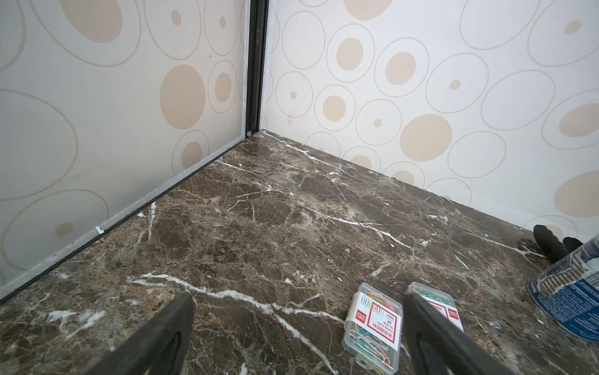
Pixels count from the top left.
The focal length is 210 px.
<question>From this vantage point, how far off is the point at column 84, row 299, in cm? Answer in JSON.</question>
<answer>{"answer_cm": 20.6}</answer>
<question>what depth is the point at column 493, row 88 at
(Unit: cm) Answer in JSON.</question>
<answer>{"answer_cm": 41.0}</answer>
<question>Can you tell how far the point at column 291, row 119 is from the camera, in cm? Answer in JSON.</question>
<answer>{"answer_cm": 58.2}</answer>
<question>camera to the point at column 69, row 12 longer than camera to the point at column 301, row 210? Answer in JSON.</question>
<answer>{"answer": false}</answer>
<question>Distance from the point at column 69, row 12 to the point at column 155, row 238, in cm? Answer in JSON.</question>
<answer>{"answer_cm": 24.2}</answer>
<question>What is the depth value of the point at column 258, row 284, in cm? Answer in JSON.</question>
<answer>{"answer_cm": 25.1}</answer>
<question>Camera distance of the point at column 155, row 238, in cm? Answer in JSON.</question>
<answer>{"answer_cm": 27.1}</answer>
